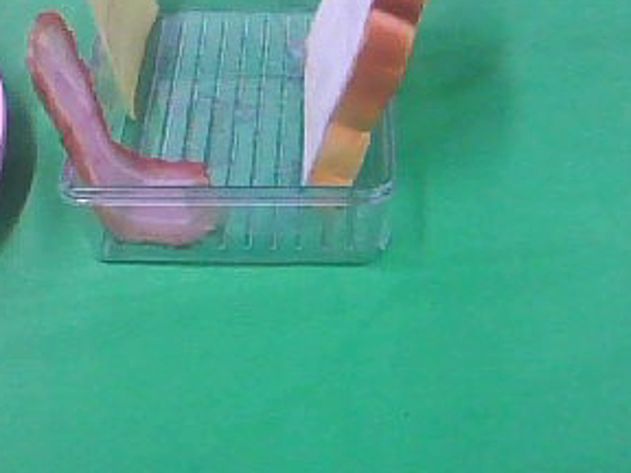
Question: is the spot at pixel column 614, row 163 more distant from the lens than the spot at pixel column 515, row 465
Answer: Yes

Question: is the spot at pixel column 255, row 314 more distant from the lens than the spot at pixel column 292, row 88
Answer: No

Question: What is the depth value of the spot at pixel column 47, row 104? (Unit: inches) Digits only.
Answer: 16.8

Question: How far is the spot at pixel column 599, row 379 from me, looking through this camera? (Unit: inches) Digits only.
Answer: 16.5

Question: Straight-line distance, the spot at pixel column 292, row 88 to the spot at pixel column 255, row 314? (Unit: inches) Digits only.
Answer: 5.5

